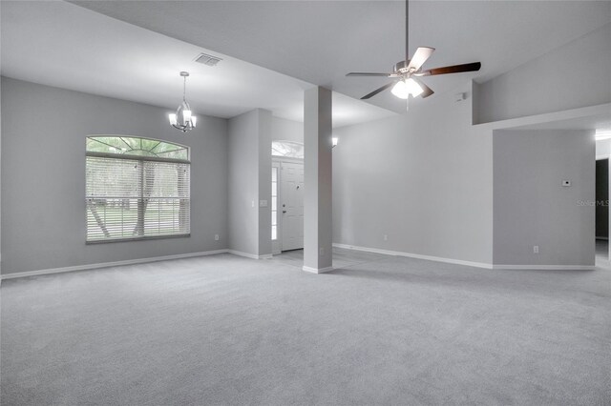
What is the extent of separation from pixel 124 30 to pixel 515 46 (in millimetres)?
5388

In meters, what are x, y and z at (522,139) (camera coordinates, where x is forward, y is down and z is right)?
(5.64, -1.09, 3.74)

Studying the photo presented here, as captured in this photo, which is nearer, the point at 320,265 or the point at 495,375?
the point at 495,375

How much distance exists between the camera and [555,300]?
12.7ft

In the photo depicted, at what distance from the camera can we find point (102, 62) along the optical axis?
4.33m

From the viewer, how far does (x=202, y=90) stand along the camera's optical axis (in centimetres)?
544

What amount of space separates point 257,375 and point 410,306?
2063mm

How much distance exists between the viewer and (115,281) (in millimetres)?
4750

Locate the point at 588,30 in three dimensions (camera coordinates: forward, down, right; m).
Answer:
(4.86, -2.57, 4.19)

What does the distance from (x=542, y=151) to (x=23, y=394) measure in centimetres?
714

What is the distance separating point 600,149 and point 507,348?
22.3 feet

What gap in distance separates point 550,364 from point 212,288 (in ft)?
11.9

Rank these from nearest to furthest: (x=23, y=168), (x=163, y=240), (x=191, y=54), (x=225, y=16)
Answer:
(x=225, y=16) < (x=191, y=54) < (x=23, y=168) < (x=163, y=240)

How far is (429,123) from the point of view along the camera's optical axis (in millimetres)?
6508

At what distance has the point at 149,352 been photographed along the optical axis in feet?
8.45

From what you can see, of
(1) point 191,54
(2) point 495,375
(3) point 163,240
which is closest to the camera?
(2) point 495,375

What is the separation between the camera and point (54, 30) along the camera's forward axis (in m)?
3.55

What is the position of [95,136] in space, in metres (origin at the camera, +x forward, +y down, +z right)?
(5.71, -1.16, -3.65)

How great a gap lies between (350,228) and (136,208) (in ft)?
15.5

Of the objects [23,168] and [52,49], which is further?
[23,168]

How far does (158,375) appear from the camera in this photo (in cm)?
225

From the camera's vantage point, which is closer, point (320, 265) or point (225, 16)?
point (225, 16)

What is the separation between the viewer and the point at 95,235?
5.72 meters
